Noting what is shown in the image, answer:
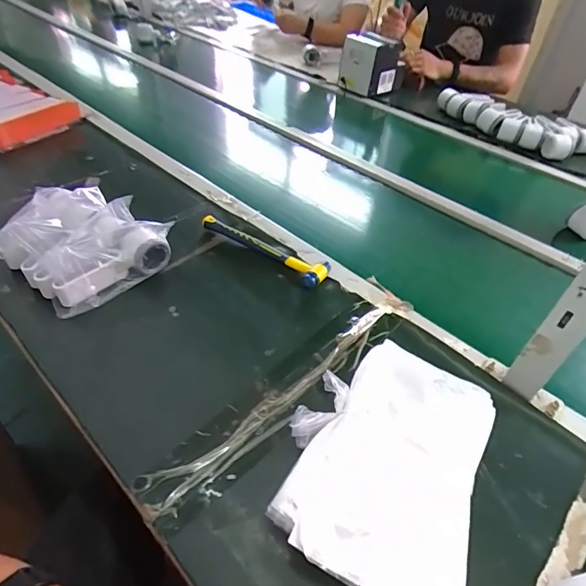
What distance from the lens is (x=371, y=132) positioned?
1406 mm

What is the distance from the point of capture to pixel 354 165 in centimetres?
98.5

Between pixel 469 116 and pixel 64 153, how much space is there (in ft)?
3.39

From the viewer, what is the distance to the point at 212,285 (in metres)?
0.65

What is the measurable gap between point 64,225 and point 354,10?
1534mm

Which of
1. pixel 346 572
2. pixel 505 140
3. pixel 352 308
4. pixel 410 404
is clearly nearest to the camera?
pixel 346 572

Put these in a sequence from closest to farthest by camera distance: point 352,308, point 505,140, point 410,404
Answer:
1. point 410,404
2. point 352,308
3. point 505,140

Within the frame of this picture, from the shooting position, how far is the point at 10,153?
2.943ft

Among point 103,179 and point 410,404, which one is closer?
point 410,404

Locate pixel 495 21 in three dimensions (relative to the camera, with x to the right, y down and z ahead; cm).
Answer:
(68.4, -91.4, 140.0)

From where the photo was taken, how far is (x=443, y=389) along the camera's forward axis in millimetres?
463

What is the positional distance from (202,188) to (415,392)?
603mm

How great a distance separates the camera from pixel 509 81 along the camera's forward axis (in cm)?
142.1

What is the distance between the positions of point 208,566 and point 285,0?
81.71 inches

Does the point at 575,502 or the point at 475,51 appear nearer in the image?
the point at 575,502

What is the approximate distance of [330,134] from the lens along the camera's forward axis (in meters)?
1.77

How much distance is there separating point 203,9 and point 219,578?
7.120ft

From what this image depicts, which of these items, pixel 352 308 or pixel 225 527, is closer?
pixel 225 527

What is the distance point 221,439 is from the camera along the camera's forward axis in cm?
47.0

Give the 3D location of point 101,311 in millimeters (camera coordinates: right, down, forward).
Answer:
(-276, 27, 599)

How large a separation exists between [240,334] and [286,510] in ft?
0.83

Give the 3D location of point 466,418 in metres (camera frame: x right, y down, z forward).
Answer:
(0.187, 0.135, 0.446)

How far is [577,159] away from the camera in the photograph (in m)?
1.13
